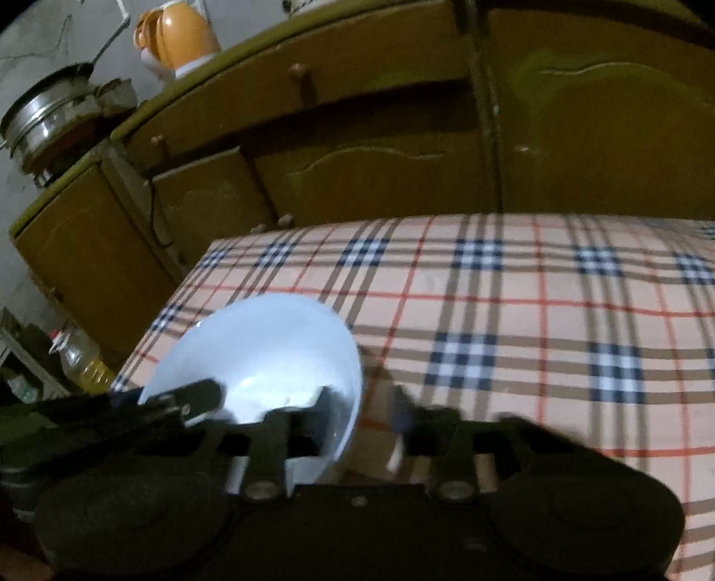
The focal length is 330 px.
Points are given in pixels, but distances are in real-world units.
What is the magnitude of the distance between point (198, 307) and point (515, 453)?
324 mm

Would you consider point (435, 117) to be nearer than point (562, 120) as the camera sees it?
No

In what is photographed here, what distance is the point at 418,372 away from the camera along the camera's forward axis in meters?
0.20

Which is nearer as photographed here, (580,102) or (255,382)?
(255,382)

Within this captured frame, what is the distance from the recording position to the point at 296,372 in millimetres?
179

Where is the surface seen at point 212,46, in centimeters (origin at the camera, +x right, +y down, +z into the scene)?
(-32.2, -58.9, 50.1)

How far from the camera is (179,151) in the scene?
1.682 ft

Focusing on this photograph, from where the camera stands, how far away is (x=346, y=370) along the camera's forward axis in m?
0.15

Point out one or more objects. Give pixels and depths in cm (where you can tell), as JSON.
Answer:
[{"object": "steel pot", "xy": [48, 115]}, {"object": "oil bottle", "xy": [81, 362], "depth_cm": 76.2}, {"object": "orange jug", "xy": [178, 35]}]

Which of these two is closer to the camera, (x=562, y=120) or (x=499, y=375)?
(x=499, y=375)

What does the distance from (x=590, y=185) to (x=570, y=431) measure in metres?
0.33

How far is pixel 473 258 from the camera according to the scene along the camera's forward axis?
0.25 metres

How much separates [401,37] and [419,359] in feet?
1.09

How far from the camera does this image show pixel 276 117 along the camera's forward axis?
15.69 inches

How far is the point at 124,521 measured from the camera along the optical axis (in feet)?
0.12

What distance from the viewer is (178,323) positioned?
30.7 cm

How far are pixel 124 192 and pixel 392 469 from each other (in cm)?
85.2

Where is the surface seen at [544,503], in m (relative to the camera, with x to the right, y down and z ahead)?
(0.034, 0.034, 0.046)
